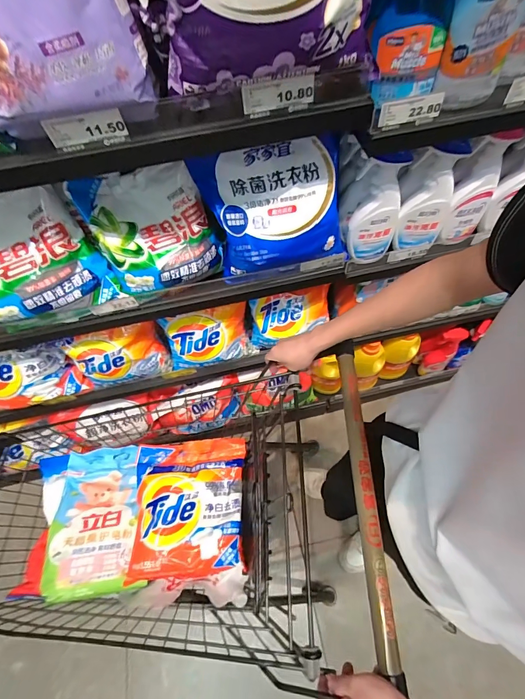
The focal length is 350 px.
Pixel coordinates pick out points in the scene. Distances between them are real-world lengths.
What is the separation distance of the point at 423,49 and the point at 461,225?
0.377m

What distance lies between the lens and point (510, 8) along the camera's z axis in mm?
407

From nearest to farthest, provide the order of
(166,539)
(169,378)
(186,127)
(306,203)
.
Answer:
(186,127) → (306,203) → (166,539) → (169,378)

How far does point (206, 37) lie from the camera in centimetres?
35.7

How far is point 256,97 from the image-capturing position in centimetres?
43.3

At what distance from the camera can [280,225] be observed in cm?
61.8

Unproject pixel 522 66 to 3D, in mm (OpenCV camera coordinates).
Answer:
(383, -416, 505)

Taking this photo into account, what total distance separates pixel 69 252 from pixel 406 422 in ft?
2.026

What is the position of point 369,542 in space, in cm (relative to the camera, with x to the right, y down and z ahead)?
(13.7, 24.6, 44.0)

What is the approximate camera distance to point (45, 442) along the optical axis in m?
1.108

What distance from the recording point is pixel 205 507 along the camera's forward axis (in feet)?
2.597

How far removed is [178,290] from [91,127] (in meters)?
0.323

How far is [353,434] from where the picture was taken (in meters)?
0.509

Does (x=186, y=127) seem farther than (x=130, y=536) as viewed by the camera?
No

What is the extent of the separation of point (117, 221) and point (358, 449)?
55.8 centimetres

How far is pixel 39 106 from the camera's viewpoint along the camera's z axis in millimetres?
386

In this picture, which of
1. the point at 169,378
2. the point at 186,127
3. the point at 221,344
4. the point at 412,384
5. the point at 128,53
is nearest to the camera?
the point at 128,53

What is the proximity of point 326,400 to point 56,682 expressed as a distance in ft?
3.974

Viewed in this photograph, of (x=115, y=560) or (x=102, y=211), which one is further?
(x=115, y=560)

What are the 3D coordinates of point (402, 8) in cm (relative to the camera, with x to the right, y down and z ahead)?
(17.1, -41.5, 42.5)

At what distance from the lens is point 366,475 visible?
1.552 feet

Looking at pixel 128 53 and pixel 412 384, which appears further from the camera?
pixel 412 384

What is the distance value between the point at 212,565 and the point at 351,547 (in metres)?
0.634
